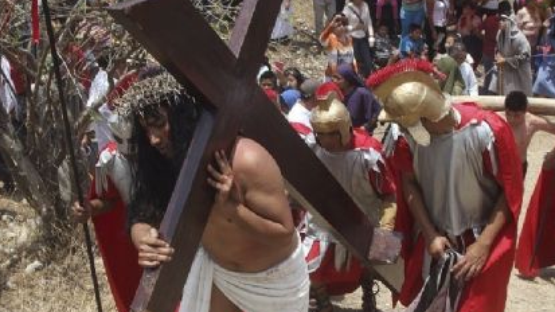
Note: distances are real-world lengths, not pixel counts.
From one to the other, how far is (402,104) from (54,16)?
8.40 ft

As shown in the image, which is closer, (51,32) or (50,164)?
(51,32)

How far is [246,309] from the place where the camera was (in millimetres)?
3770

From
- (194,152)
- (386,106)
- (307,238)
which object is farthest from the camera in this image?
(307,238)

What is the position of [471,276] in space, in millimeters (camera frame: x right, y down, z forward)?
(1007, 627, 4371)

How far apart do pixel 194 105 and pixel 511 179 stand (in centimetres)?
187

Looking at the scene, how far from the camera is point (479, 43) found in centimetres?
1234

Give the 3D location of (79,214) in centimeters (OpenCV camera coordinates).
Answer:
(-95, 28, 398)

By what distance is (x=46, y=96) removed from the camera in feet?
18.6

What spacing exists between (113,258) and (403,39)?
8112 millimetres

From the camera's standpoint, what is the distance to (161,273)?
9.56ft

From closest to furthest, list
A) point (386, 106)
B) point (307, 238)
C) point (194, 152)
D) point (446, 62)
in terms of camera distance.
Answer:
point (194, 152) → point (386, 106) → point (307, 238) → point (446, 62)

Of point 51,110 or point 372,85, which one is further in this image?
point 51,110

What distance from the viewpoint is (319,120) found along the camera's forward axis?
499 centimetres

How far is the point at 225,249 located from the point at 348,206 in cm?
71

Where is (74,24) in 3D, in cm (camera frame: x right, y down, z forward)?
(-134, -87, 551)

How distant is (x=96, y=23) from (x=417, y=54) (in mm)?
6171

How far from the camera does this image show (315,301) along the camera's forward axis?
542 centimetres

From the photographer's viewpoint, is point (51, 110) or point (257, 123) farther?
point (51, 110)

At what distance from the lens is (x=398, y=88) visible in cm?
411

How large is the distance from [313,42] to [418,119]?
9739 millimetres

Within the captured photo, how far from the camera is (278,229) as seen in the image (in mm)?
3439

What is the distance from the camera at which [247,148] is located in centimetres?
331
